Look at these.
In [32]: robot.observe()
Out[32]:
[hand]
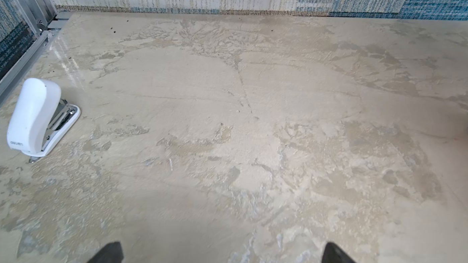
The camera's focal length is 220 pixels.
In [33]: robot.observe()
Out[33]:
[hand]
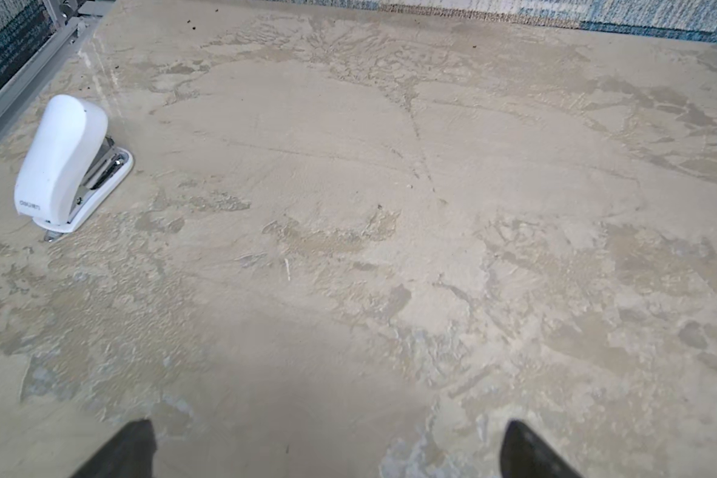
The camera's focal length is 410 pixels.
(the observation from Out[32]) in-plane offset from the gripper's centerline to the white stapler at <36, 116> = 6.1 inches to the left, 0.5 inches up
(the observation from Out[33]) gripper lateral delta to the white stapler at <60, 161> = 5.0 inches to the left
